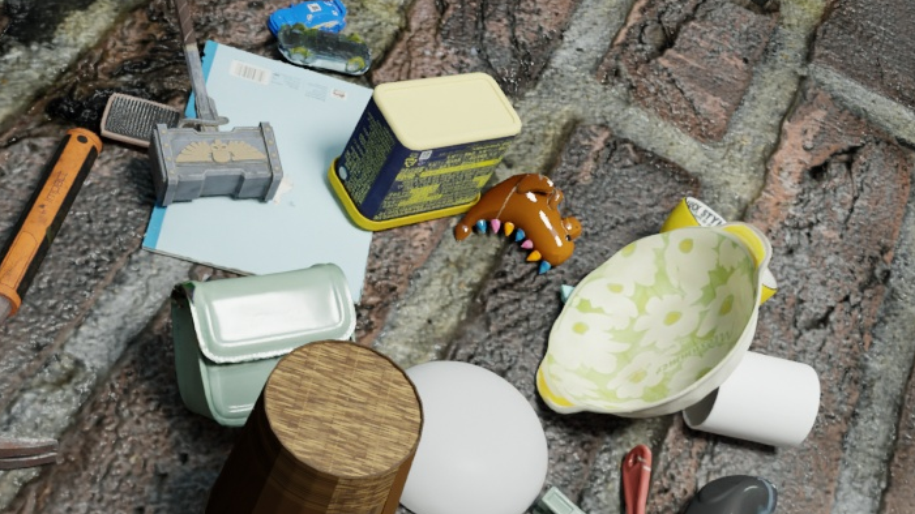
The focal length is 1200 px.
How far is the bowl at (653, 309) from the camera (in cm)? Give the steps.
Endpoints: (549, 333), (754, 331)
Actual size: about 16.9 cm
Size in the image = sqrt((754 - 549)^2 + (333 - 331)^2) = 205 px
Depth = focal length * actual size / size in the image = 1200 * 16.9 / 205 = 98.9 cm
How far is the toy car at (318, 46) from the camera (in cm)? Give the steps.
Endpoints: (277, 39), (371, 60)
Actual size: about 8.9 cm
Size in the image = sqrt((371 - 277)^2 + (60 - 39)^2) = 96 px
Depth = focal length * actual size / size in the image = 1200 * 8.9 / 96 = 111.2 cm
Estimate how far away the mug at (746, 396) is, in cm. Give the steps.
Endpoints: (685, 408), (808, 435)
Actual size: about 10.8 cm
Size in the image = sqrt((808 - 685)^2 + (435 - 408)^2) = 126 px
Depth = focal length * actual size / size in the image = 1200 * 10.8 / 126 = 102.9 cm
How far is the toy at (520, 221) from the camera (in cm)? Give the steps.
Endpoints: (467, 210), (572, 253)
Actual size: about 10.1 cm
Size in the image = sqrt((572 - 467)^2 + (253 - 210)^2) = 113 px
Depth = focal length * actual size / size in the image = 1200 * 10.1 / 113 = 107.3 cm
